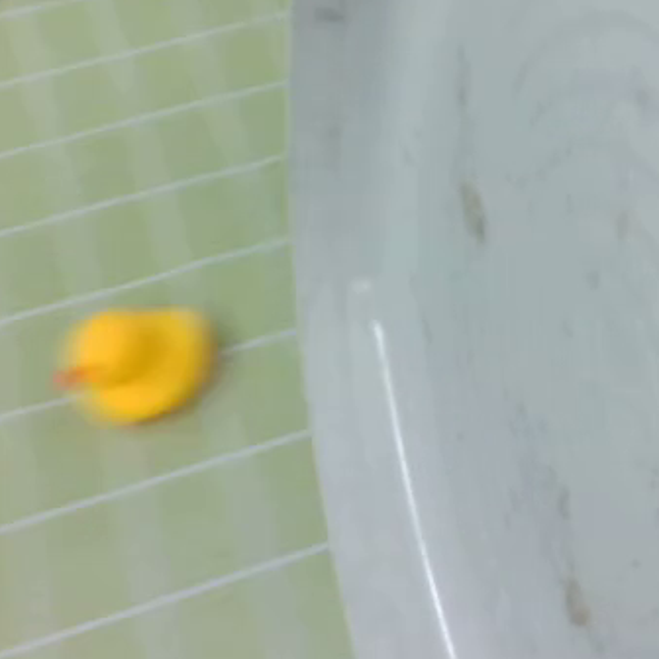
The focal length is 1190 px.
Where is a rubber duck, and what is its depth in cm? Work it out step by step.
Location: (140, 365)
Opposite edges: (134, 310), (138, 421)
Apparent size = sqrt((138 - 134)**2 + (421 - 310)**2) = 111 px
Actual size ~ 4.4 cm
Depth = focal length * actual size / apparent size = 1190 * 4.4 / 111 = 47.2 cm
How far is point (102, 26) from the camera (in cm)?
59.2
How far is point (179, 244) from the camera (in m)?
0.510
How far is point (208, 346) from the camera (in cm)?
47.8
